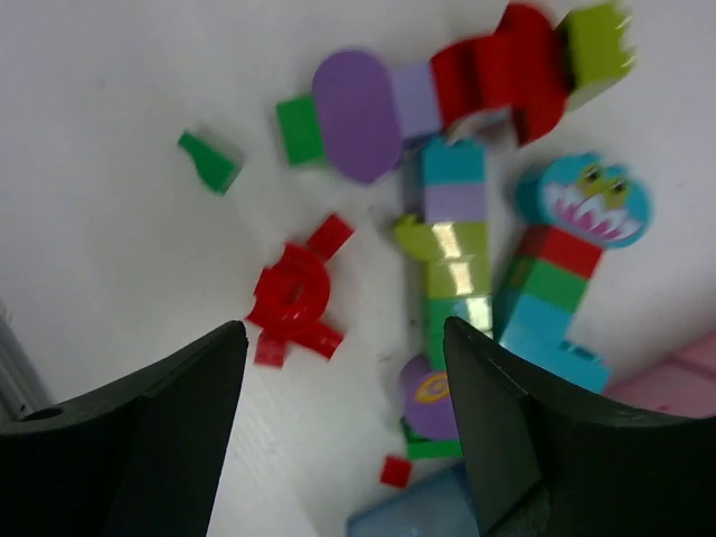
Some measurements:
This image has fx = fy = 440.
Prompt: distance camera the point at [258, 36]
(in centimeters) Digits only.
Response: 24.0

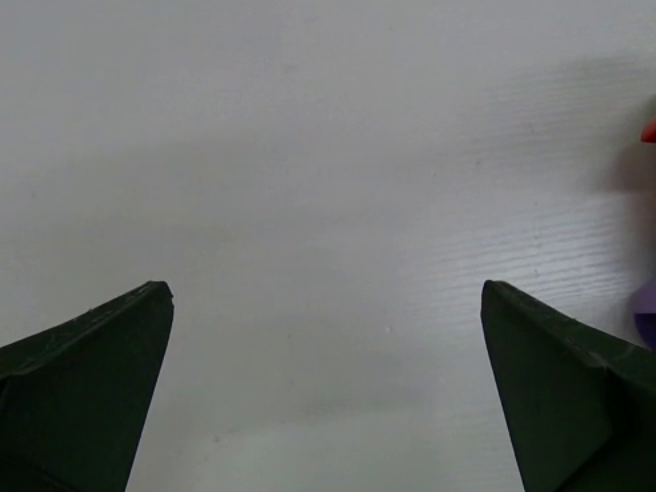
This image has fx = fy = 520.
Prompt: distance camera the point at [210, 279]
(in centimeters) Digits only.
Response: 25.7

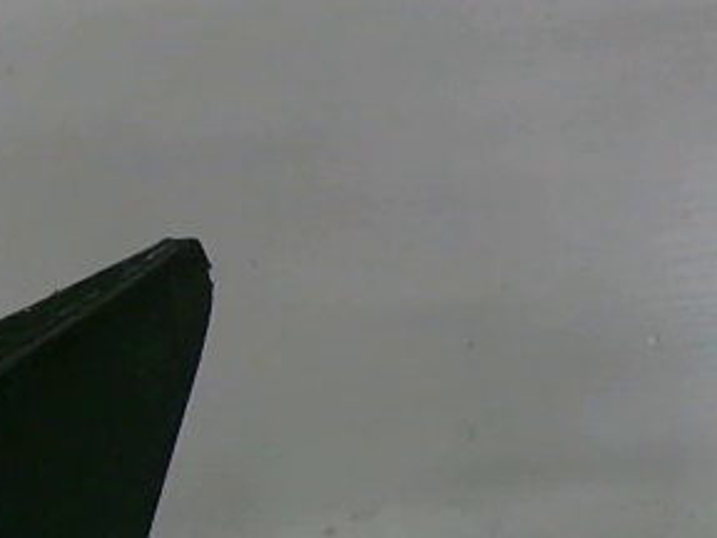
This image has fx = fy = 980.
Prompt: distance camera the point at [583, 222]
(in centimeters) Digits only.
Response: 24.8

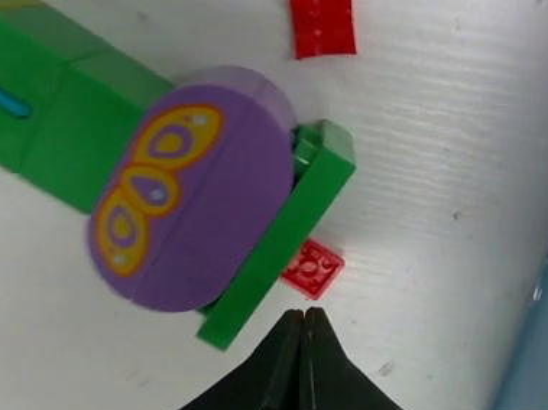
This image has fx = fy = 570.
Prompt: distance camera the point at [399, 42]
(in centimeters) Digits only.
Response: 15.2

